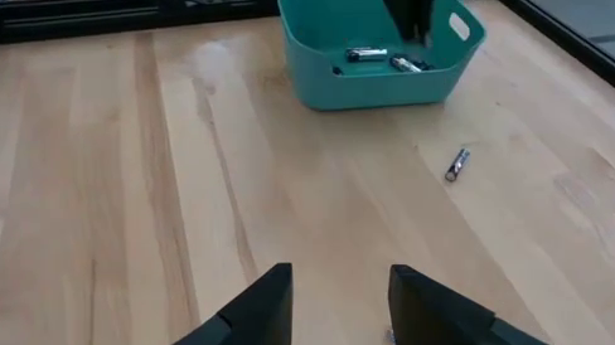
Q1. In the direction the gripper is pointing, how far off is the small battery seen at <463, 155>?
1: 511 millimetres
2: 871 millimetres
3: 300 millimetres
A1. 3

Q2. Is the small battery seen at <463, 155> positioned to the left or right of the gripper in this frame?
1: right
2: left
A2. 1

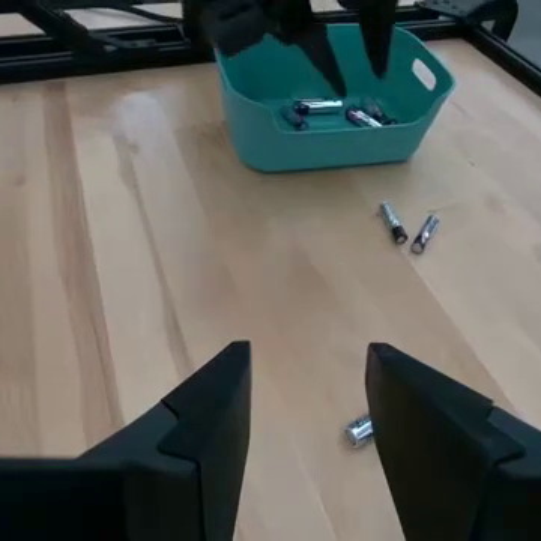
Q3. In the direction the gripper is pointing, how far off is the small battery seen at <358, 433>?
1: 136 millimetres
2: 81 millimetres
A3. 1

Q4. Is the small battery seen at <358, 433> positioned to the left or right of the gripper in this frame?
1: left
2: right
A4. 2

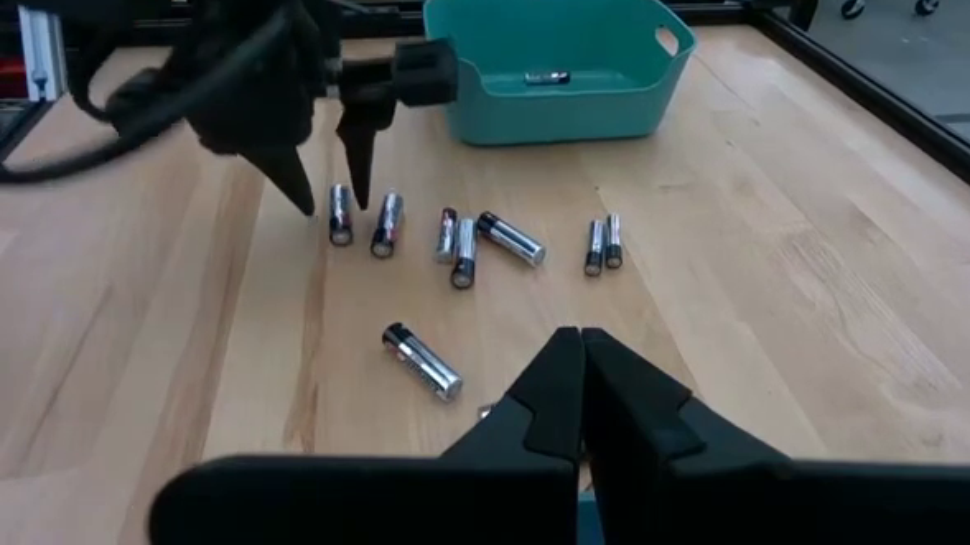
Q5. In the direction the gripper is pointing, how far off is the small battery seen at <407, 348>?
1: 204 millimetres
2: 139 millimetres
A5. 2

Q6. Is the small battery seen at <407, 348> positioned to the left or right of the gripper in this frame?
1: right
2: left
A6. 2

